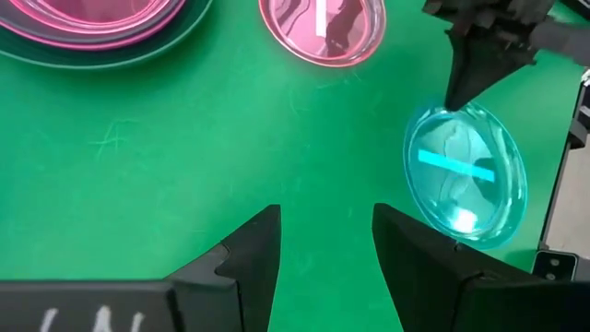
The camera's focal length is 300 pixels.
### In the wrist-mounted camera's frame, is an up or a down shift needed to point at the dark green plate at [21, 49]?
up

### How far does the hand have to reach forward to get level with the dark green plate at [21, 49]? In m, please.
0.168

### is the gripper right of the translucent cyan plate at [466, 175]
(yes/no)
no

### From the jaws, how far left or right is the dark green plate at [21, 49]? In m, please.
0.240 to the left

### How far must the jaws travel forward to reach the level of the translucent cyan plate at [466, 175]? In m, please.
0.249

